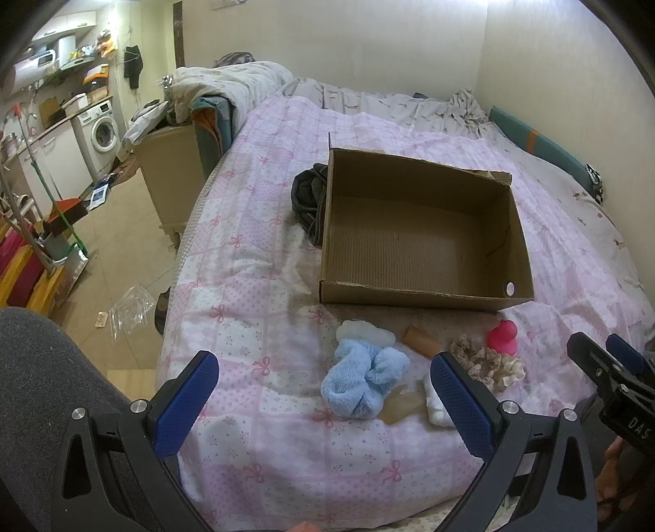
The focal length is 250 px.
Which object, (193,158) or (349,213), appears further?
(193,158)

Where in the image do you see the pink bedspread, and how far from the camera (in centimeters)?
[254,229], 38.7 centimeters

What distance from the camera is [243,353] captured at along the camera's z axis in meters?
0.268

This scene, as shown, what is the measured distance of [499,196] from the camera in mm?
319

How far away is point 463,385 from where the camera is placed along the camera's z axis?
0.078 meters

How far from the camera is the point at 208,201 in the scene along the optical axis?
17.43 inches

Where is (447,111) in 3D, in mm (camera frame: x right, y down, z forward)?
(763, -1035, 1178)

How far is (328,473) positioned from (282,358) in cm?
13.3

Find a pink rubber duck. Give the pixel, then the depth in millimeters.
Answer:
[505,335], 254 millimeters

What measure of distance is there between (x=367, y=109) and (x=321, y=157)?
1.800 ft

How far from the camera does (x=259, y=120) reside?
58.2cm

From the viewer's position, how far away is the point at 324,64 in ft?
4.010

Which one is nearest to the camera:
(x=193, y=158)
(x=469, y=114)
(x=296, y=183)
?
(x=296, y=183)

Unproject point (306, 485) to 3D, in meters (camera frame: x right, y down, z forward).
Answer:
(-0.017, 0.190, 0.173)

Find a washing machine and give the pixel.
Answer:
[103, 133]

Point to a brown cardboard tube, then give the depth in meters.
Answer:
(421,339), 0.282 meters

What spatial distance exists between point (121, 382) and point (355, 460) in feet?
2.256

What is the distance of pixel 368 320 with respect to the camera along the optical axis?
30.4 centimetres

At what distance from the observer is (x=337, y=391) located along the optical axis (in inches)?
7.92

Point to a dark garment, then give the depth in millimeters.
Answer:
[309,196], 410 millimeters

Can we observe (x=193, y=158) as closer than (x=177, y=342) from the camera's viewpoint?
No

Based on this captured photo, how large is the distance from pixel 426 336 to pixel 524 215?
0.501 meters

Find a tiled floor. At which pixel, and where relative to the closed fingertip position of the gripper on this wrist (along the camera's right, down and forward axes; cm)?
(118,246), offset (-120.5, -21.9, 96.8)
